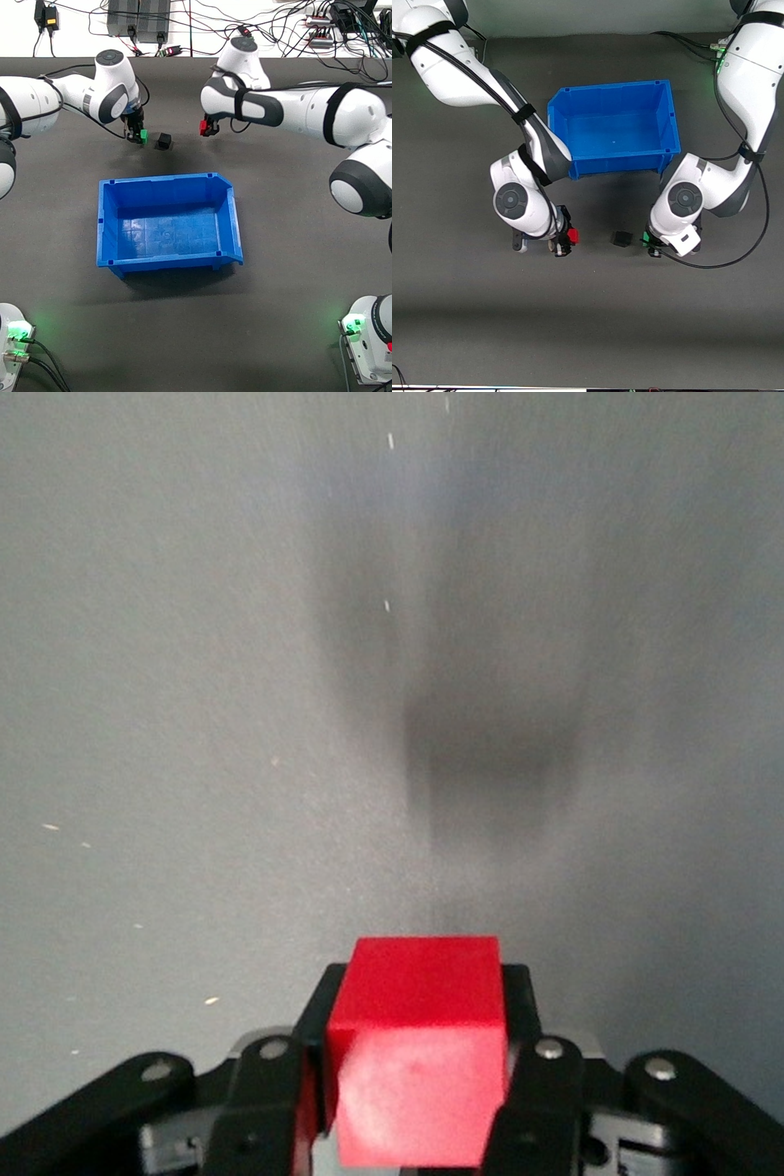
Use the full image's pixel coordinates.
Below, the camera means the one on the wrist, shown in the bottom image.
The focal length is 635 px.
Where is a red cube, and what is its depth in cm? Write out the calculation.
Pixel: (415, 1065)
Edges: (327, 1051), (507, 1051)
Span in pixels = 507 - 327 = 180 px
Real span ≈ 3.3 cm
Depth = focal length * real span / span in pixels = 635 * 3.3 / 180 = 11.6 cm
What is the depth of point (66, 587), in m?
0.177
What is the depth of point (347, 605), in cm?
18.0
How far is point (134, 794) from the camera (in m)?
0.204
